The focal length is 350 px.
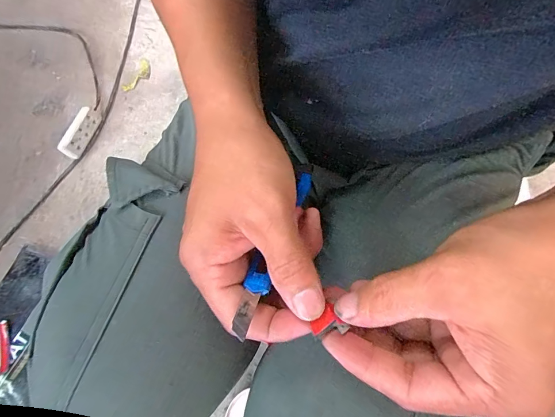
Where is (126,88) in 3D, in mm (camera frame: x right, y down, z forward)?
(-349, -276, 811)

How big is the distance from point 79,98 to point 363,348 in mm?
855

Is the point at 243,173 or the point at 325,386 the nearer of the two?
the point at 243,173

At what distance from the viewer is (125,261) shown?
0.216m

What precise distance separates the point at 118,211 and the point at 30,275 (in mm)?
563

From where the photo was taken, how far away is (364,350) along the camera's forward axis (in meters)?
0.172

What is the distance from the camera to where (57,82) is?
817 millimetres

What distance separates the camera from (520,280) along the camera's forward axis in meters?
0.139

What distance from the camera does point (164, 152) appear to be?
0.274m

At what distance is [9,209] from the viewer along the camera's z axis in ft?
2.330

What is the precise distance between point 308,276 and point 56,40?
981 mm

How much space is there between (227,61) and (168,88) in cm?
67.0

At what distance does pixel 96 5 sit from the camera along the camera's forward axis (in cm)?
89.6

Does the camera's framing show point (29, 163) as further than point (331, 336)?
Yes

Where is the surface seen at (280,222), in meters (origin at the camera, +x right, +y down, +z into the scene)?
(0.002, 0.007, 0.173)

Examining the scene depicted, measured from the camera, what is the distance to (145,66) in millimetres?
838

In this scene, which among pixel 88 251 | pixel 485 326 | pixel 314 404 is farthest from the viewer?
pixel 88 251

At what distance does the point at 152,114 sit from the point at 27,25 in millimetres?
436

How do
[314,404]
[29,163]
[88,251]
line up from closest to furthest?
[314,404]
[88,251]
[29,163]

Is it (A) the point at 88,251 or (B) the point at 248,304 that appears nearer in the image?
(B) the point at 248,304

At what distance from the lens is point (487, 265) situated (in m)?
0.143

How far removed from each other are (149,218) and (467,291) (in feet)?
0.603

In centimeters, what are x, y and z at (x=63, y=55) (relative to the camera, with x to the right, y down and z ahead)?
(-51.5, -36.7, 84.1)
